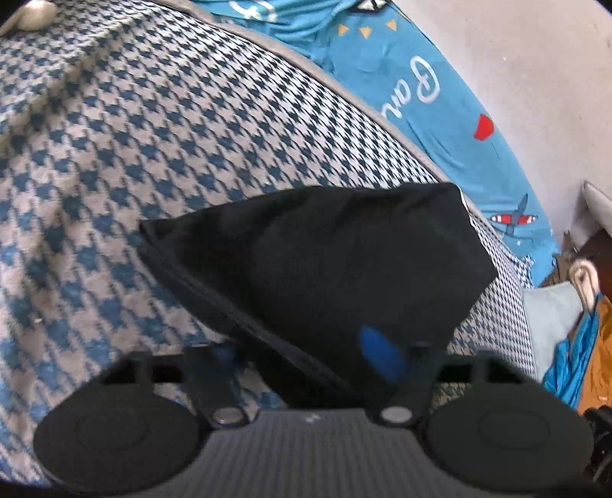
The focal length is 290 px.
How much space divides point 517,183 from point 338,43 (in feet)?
1.72

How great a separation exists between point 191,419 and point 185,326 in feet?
0.31

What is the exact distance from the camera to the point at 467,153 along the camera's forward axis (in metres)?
0.48

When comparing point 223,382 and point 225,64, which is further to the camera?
point 225,64

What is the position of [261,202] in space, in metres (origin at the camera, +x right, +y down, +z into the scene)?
(-0.035, -0.043, 0.195)

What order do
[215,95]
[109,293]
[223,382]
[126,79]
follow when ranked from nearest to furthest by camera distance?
1. [223,382]
2. [109,293]
3. [126,79]
4. [215,95]

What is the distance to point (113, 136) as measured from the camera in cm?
14.6

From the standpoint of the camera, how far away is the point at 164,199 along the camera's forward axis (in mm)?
159

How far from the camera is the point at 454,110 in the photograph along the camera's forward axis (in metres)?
0.42

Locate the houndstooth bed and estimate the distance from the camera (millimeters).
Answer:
(153,153), 164 millimeters

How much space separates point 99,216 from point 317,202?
16.2 centimetres

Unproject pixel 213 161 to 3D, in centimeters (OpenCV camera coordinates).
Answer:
(-7.3, -7.5, 19.4)

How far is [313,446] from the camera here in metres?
0.05

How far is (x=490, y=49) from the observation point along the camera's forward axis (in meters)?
0.30

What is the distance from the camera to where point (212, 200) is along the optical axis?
7.18 inches

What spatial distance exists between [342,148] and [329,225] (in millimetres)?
130

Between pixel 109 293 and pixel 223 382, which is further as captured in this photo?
pixel 109 293

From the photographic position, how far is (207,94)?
0.21 metres
